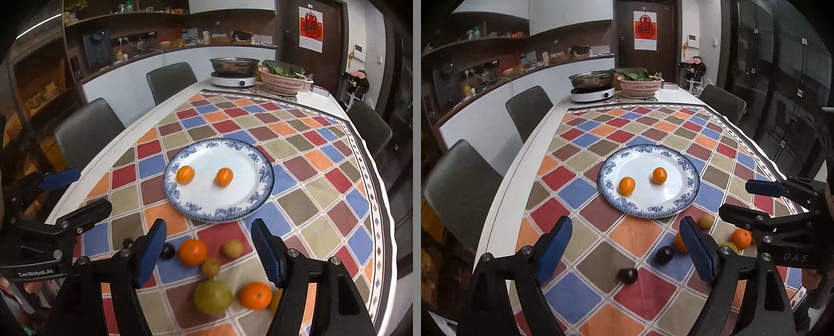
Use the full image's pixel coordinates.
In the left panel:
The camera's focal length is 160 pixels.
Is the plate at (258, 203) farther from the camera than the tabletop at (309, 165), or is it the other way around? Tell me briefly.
The tabletop, I'd say.

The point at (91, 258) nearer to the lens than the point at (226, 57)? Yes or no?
Yes

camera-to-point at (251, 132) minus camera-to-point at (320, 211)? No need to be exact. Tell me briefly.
Around 176 millimeters deeper.

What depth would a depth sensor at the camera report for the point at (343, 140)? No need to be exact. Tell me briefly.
About 379 millimeters from the camera.

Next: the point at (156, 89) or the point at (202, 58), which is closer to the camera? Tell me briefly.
The closer one is the point at (156, 89).

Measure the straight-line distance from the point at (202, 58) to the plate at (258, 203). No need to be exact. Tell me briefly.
approx 1960 millimeters

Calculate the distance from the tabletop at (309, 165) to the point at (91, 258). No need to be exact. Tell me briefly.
About 495 millimeters apart.

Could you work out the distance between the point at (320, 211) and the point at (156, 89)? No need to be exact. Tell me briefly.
923 millimeters or so.

